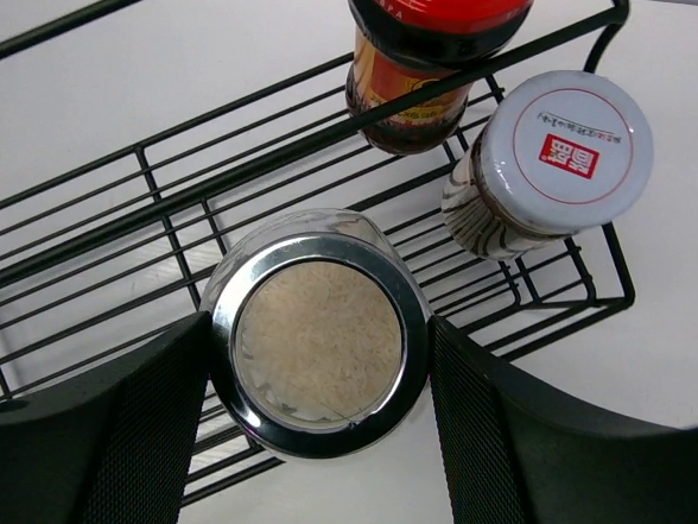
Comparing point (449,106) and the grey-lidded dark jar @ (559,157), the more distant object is point (449,106).
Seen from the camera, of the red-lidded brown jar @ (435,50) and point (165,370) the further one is the red-lidded brown jar @ (435,50).
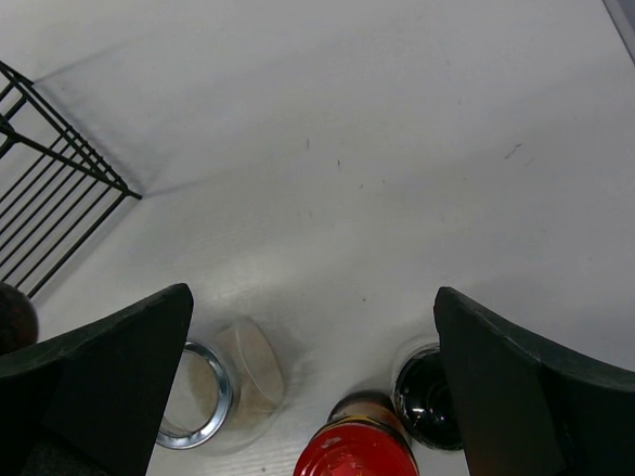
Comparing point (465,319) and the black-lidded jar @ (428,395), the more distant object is the black-lidded jar @ (428,395).
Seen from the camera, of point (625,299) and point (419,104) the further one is point (419,104).
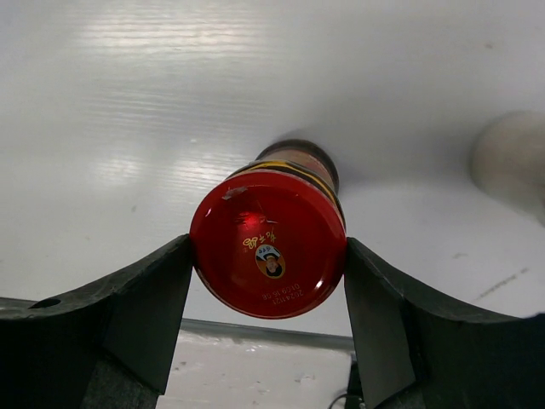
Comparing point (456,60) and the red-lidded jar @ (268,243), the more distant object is point (456,60).
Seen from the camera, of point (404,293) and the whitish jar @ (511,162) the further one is the whitish jar @ (511,162).
